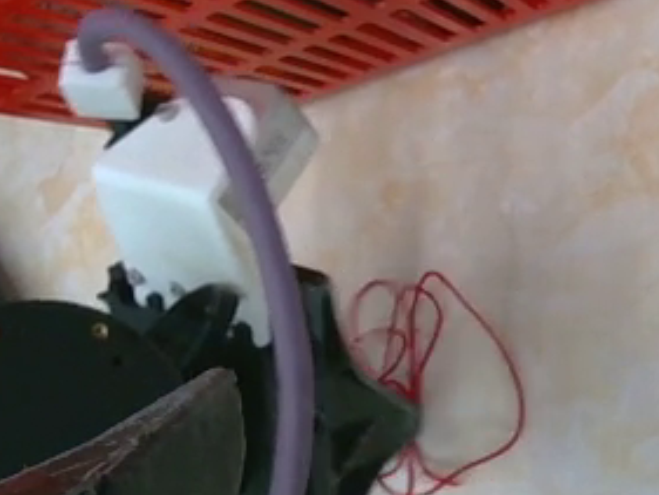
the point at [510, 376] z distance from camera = 358 millimeters
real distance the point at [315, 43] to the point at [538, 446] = 179 millimeters
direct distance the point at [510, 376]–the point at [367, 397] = 64 millimeters
